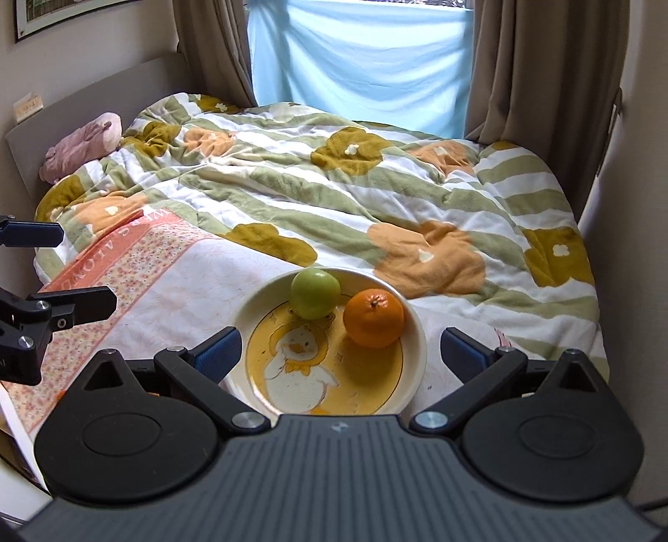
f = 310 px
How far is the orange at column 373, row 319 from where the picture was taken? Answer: The depth is 287mm.
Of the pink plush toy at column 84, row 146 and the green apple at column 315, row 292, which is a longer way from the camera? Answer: That would be the pink plush toy.
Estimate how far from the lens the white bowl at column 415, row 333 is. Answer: 297mm from the camera.
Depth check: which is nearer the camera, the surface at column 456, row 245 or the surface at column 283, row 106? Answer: The surface at column 456, row 245, I think.
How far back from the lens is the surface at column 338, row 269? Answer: Roughly 356mm from the viewpoint.
